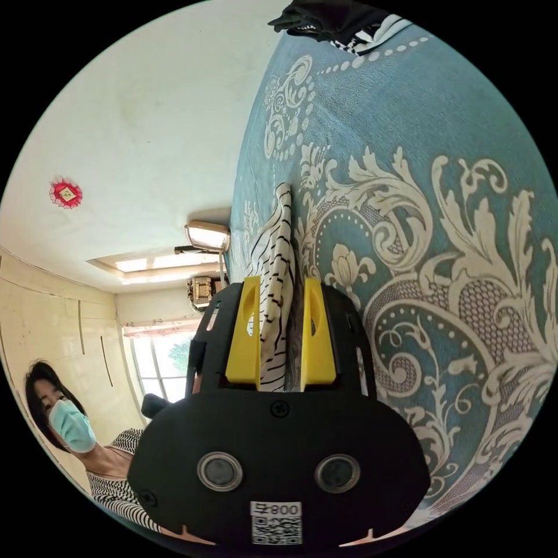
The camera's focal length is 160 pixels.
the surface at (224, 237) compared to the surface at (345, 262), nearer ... the surface at (345, 262)
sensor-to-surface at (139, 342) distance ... 3.2 m
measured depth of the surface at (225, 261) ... 1.6 m
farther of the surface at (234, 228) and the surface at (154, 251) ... the surface at (154, 251)
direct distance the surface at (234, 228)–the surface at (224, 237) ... 0.4 m
